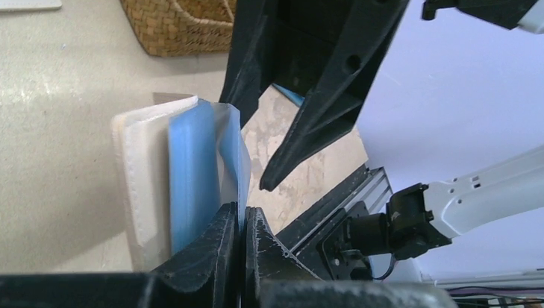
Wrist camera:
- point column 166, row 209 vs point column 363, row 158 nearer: Point column 166, row 209.
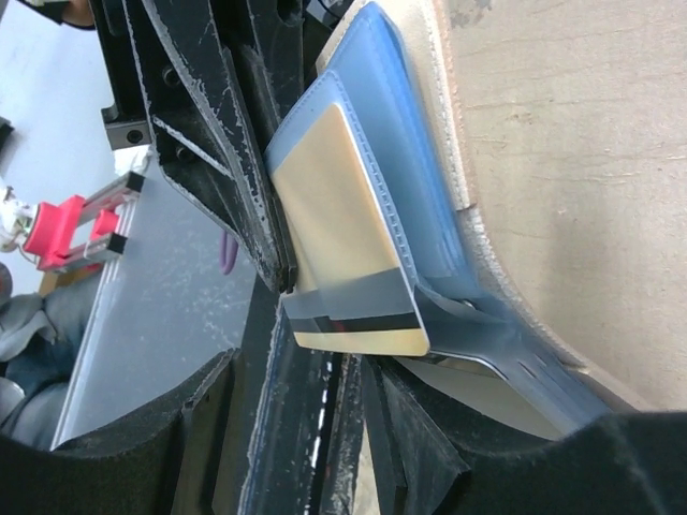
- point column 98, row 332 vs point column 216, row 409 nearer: Point column 216, row 409.
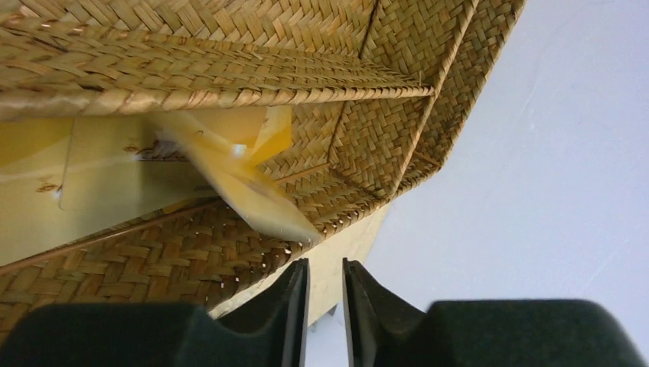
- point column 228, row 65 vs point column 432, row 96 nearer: Point column 228, row 65.
